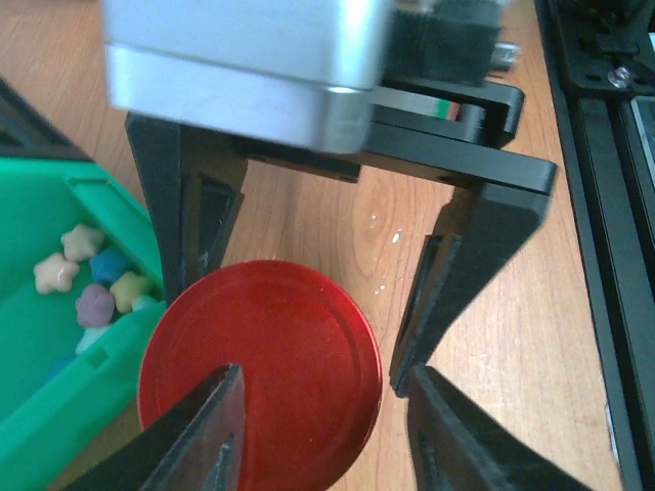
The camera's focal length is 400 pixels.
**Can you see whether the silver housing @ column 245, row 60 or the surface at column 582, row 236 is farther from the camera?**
The surface at column 582, row 236.

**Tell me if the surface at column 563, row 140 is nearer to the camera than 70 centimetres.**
Yes.

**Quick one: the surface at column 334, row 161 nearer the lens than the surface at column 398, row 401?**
Yes.

